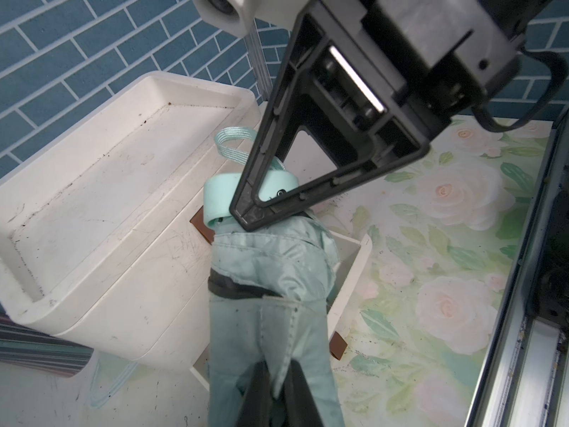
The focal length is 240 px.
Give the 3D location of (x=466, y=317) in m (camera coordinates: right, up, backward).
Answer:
(0.229, -0.123, -0.302)

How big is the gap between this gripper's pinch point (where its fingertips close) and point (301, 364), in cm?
1.6

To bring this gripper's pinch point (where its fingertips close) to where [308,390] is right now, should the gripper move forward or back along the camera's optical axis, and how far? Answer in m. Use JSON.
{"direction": "back", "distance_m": 0.019}

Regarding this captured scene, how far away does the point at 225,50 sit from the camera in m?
0.695

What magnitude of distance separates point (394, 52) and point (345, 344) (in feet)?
0.962

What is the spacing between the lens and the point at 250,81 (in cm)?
78.9

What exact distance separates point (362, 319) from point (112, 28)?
27.04 inches

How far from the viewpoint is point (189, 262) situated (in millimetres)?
231

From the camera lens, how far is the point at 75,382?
0.382 metres

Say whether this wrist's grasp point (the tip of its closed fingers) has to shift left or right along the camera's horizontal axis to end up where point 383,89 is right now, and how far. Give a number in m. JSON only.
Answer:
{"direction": "right", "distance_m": 0.036}

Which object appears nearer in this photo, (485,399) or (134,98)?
(485,399)

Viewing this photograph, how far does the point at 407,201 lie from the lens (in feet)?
1.401

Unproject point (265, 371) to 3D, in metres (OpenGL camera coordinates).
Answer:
(-0.007, -0.052, -0.081)

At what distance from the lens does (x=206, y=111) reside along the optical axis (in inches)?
11.38

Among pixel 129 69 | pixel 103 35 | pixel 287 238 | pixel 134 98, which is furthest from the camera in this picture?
pixel 129 69

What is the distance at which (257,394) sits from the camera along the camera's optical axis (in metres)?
0.071

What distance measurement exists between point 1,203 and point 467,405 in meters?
0.537

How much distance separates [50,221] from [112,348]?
0.146m

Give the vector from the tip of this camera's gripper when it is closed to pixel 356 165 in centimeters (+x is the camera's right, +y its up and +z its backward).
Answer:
(3.3, 7.4, -0.8)

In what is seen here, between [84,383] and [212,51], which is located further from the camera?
[212,51]

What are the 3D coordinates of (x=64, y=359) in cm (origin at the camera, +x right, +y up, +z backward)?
(-36.6, -22.6, -36.9)

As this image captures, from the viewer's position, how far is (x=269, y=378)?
0.259 ft

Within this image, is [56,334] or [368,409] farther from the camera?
[368,409]

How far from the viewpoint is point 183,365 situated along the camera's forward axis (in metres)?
0.268

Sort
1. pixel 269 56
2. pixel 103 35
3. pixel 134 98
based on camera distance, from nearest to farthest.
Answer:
1. pixel 134 98
2. pixel 103 35
3. pixel 269 56

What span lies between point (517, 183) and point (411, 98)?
1.462 ft

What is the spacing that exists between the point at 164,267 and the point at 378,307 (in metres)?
0.280
